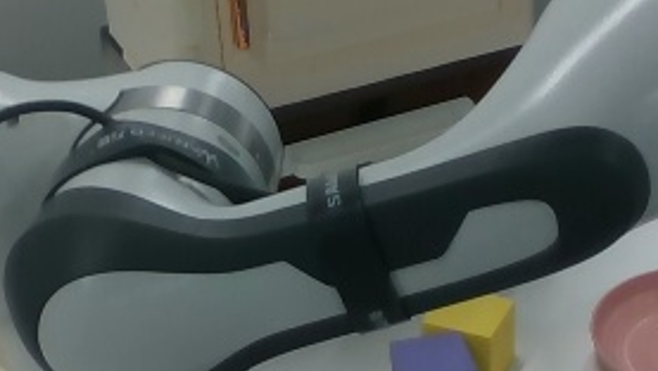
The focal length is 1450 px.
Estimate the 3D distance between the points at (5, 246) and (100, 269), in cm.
11.8
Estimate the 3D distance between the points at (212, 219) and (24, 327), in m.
0.088
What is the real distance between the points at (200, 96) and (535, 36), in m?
0.154
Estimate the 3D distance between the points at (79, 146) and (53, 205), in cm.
5.2
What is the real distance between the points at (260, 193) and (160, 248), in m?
0.090
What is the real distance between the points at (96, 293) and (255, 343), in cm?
6.7
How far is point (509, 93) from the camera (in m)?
0.551
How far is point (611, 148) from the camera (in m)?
0.535
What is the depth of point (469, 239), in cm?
54.6
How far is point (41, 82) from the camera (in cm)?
66.4
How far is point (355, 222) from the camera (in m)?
0.544
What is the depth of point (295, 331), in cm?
57.1
